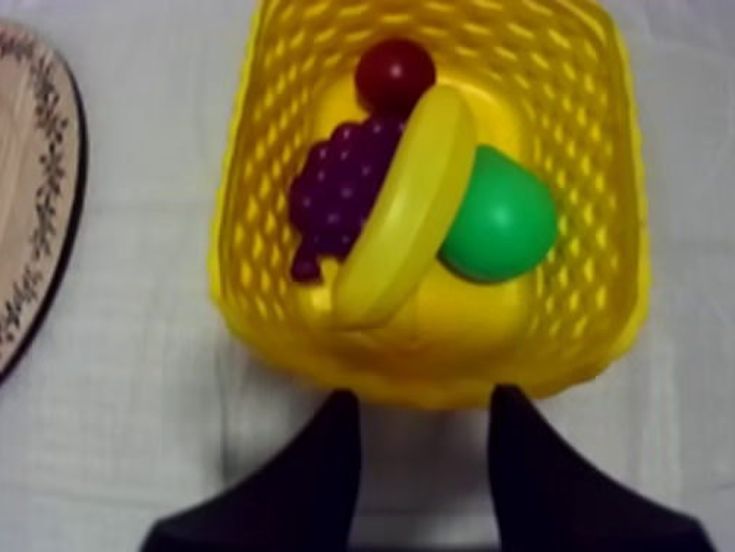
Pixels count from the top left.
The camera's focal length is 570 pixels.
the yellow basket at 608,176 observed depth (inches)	10.7
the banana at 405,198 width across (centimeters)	3.5
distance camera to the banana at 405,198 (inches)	10.0
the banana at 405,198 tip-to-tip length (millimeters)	124
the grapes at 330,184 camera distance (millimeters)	276
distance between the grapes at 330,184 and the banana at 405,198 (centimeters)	4.6
